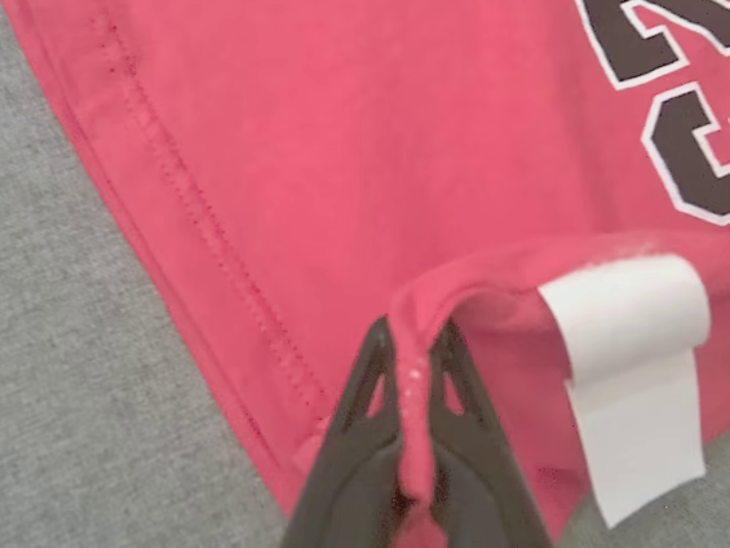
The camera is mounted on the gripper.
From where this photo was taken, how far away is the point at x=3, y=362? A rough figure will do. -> 139 millimetres
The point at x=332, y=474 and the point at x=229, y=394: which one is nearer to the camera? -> The point at x=332, y=474
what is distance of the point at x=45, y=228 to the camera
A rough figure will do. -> 148 millimetres
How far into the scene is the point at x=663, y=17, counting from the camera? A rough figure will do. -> 191 millimetres
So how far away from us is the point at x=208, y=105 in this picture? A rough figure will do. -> 162 millimetres
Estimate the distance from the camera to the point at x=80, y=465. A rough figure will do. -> 136 millimetres
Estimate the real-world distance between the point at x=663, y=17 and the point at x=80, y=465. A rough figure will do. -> 203 millimetres
